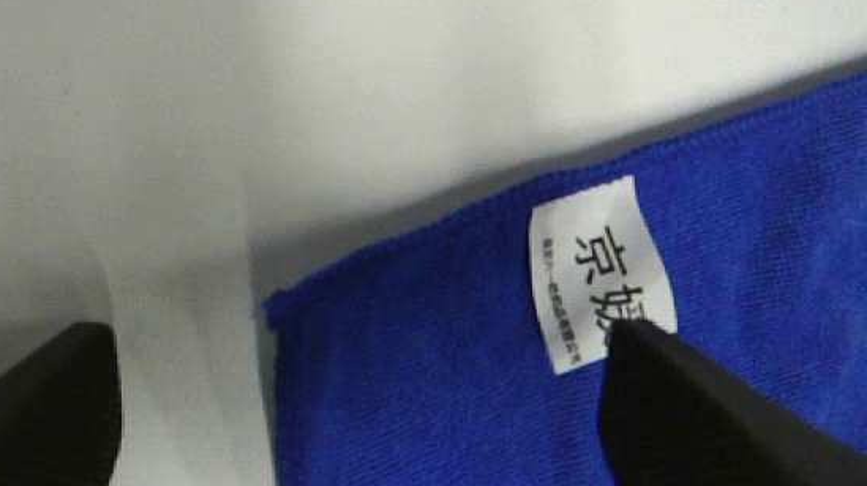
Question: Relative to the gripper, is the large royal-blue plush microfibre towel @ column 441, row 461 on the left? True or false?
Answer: False

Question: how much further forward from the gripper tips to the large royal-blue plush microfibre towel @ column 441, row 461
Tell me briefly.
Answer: Looks like 2.0 cm.

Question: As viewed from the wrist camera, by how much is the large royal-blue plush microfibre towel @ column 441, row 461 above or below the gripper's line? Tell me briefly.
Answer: Just 3.4 cm down.

